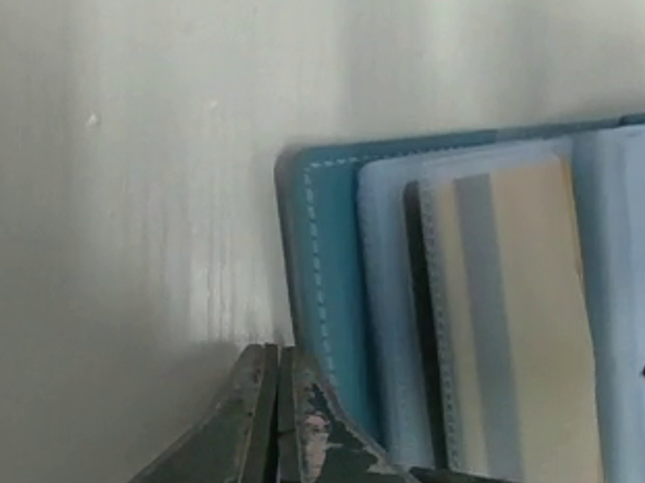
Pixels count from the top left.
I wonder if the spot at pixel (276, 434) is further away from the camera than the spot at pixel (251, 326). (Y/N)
N.

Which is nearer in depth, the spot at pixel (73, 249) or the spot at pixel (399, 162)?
The spot at pixel (73, 249).

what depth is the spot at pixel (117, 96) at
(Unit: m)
0.135 m.

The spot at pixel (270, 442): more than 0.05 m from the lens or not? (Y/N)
Y.

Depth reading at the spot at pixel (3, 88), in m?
0.124 m.

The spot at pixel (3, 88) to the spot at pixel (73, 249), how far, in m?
0.025 m.

